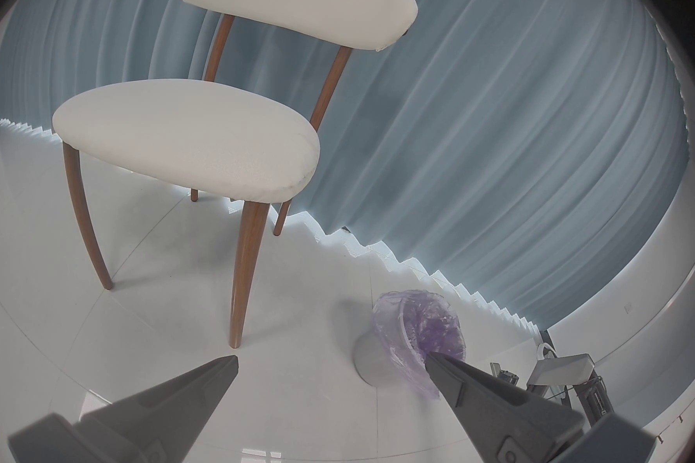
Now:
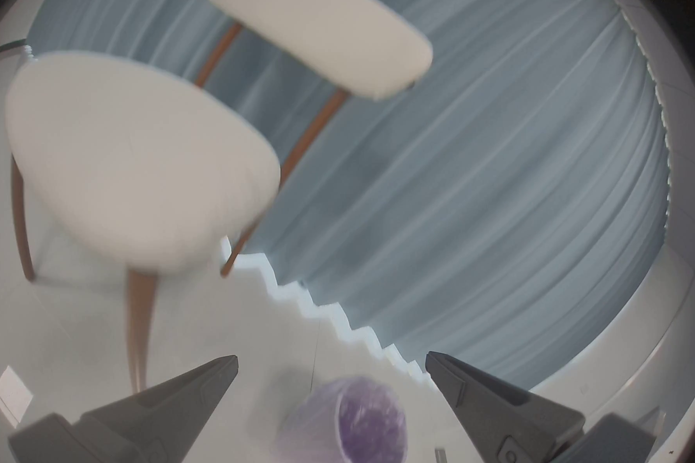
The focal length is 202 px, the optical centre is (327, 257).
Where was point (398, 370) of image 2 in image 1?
[447, 292]
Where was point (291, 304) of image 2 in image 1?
[340, 247]
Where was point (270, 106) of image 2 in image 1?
[279, 77]
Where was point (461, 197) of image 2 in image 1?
[476, 118]
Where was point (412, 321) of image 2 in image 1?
[453, 244]
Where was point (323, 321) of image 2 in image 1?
[372, 258]
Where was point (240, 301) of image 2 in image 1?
[298, 254]
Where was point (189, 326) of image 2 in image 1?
[263, 282]
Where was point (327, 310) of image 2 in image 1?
[373, 248]
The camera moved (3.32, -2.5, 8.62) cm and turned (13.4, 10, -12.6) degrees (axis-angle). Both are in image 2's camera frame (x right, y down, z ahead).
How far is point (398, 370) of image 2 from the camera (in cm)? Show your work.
Same point in image 1: (447, 292)
Lens distortion: too large to triangulate
Estimated depth: about 94.3 cm
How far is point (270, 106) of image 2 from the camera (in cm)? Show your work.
Same point in image 1: (279, 77)
Lens distortion: too large to triangulate
Estimated depth: about 45.4 cm
